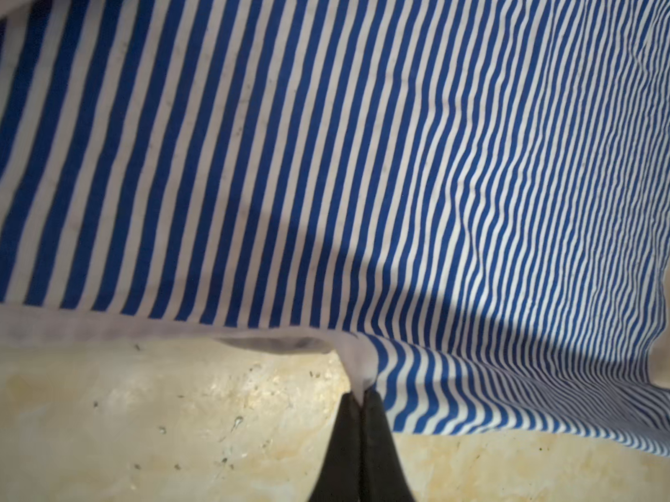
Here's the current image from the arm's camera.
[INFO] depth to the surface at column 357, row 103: 14.7 centimetres.
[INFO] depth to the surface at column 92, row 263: 11.7 centimetres.
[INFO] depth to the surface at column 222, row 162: 12.9 centimetres.
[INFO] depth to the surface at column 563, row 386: 21.3 centimetres.
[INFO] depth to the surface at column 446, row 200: 16.9 centimetres.
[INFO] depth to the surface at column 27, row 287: 11.2 centimetres.
